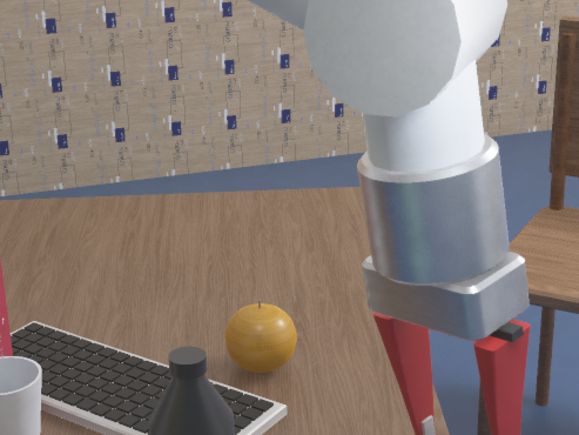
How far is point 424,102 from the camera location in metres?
0.555

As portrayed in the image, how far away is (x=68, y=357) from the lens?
50.14 inches

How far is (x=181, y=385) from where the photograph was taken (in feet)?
2.999

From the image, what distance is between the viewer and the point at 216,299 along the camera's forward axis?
4.735ft

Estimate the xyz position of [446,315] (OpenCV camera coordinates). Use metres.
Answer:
(0.081, 0.051, 0.613)

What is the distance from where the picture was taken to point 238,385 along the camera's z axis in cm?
124.8

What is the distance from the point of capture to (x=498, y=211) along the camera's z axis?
60.6cm

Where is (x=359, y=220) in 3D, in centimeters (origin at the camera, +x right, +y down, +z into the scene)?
(10.0, 0.4, 167.3)

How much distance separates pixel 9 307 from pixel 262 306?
359 mm

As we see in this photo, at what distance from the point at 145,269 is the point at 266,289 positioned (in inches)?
6.81

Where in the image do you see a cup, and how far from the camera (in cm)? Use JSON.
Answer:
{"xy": [6, 413], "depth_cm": 106.8}

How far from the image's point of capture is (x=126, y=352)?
1290mm

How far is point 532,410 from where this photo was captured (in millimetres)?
2576
